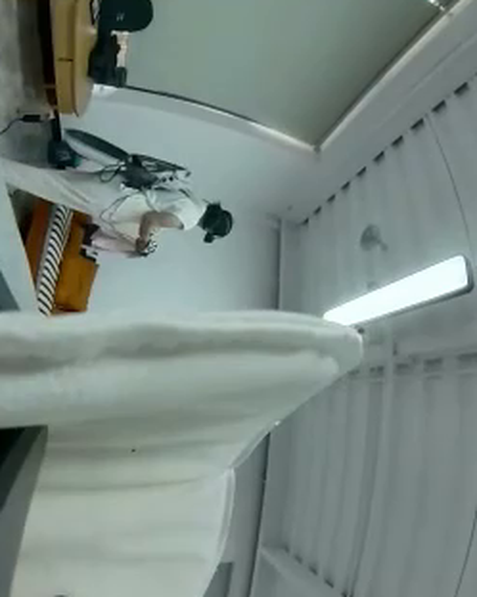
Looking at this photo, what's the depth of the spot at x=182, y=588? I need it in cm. 13
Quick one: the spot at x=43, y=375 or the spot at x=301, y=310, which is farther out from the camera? spot at x=301, y=310
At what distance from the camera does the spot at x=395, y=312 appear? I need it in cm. 173
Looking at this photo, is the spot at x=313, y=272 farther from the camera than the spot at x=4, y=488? Yep.
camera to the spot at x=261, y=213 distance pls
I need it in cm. 376
